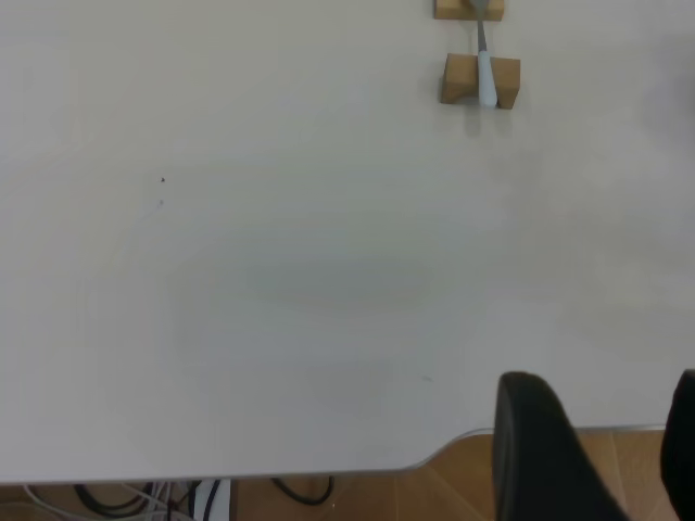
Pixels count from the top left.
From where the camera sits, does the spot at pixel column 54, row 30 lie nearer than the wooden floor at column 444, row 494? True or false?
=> True.
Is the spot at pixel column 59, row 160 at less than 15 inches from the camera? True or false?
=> False.
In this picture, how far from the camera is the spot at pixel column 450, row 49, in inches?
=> 24.2 inches.
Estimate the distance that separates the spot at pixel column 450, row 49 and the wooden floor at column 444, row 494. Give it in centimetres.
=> 88.6 centimetres.
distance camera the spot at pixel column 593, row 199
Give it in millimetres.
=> 547 millimetres.
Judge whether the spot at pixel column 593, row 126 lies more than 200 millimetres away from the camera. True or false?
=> True.
